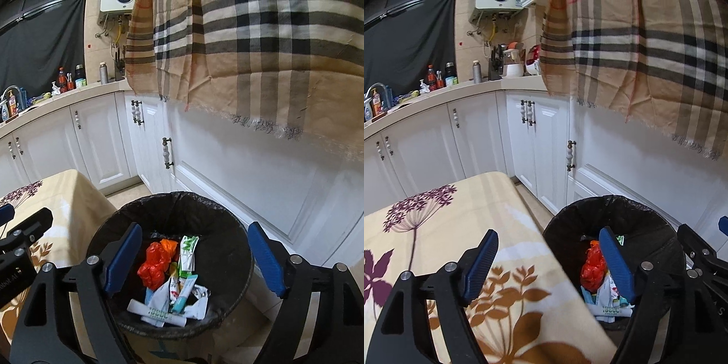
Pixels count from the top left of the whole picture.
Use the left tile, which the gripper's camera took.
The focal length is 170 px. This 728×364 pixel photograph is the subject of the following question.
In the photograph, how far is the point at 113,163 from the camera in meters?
1.14

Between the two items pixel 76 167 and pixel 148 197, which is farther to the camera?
pixel 76 167

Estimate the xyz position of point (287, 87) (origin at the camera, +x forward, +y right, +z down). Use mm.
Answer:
(150, 121, -110)

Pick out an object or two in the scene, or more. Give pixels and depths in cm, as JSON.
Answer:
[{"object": "black liner", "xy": [231, 224], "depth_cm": 28.7}, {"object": "crumpled red plastic bag", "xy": [155, 262], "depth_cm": 29.6}]

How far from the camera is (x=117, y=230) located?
12.37 inches

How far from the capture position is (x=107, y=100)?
90.8cm

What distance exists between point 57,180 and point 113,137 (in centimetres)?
82.7

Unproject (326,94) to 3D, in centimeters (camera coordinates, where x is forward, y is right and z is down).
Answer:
(11.6, 15.1, -9.4)

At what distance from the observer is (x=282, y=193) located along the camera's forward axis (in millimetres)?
265

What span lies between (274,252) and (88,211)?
332mm

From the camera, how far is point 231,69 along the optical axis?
0.656ft

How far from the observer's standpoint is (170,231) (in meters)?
0.38

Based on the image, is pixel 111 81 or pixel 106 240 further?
pixel 111 81

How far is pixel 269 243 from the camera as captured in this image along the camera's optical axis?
0.279 ft

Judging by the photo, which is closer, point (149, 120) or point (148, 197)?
point (148, 197)

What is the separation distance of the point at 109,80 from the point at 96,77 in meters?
0.14

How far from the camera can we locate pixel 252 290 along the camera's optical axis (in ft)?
1.55

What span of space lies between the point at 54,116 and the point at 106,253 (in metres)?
1.08
